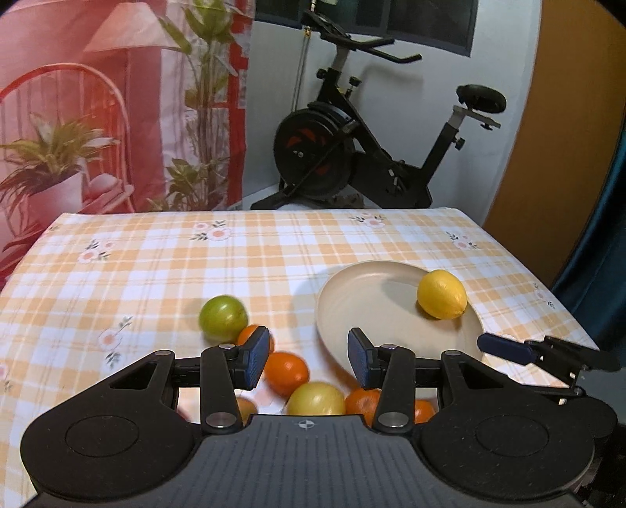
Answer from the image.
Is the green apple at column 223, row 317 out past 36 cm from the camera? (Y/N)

N

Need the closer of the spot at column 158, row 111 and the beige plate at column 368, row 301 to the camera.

beige plate at column 368, row 301

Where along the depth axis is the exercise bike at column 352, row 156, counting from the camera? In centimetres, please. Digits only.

126.5

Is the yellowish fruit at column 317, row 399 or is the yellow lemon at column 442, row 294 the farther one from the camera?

yellow lemon

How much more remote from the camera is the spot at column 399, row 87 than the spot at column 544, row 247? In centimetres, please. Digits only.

52.8

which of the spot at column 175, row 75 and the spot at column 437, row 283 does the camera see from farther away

spot at column 175, row 75

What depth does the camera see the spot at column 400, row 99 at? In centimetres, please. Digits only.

122.7

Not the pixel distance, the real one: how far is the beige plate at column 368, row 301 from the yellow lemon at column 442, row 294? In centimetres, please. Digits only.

8.7

